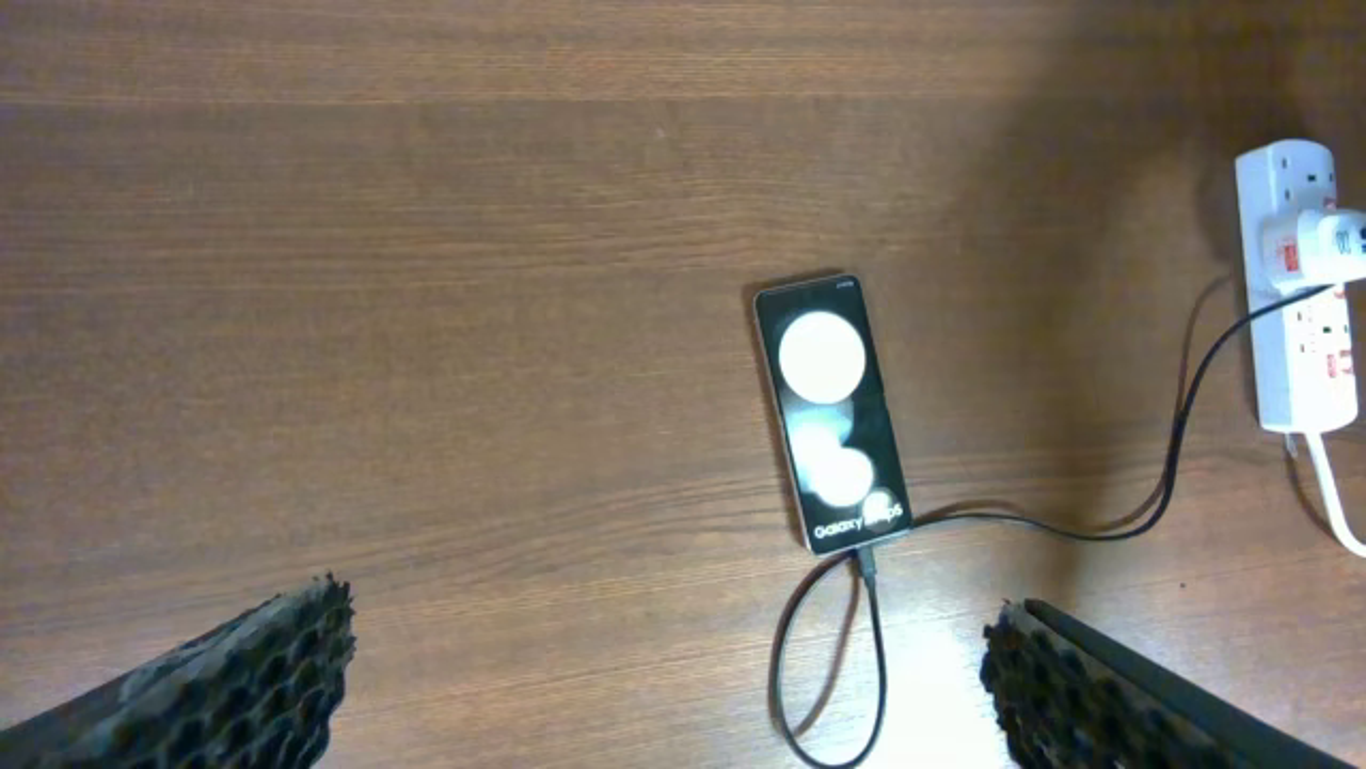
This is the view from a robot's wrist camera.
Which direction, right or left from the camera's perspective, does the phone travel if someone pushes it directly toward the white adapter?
right

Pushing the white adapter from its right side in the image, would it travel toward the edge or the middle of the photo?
the middle

